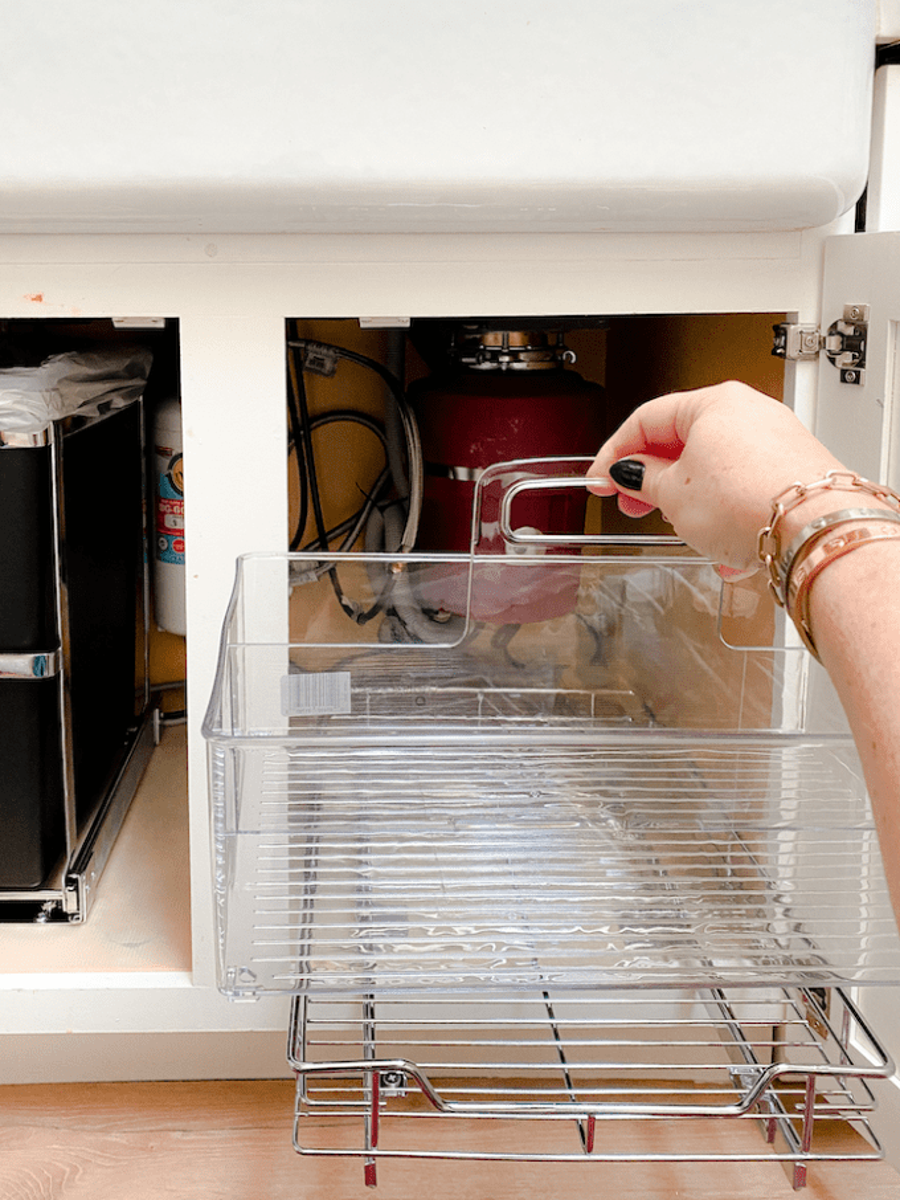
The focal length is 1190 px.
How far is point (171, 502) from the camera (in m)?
1.174
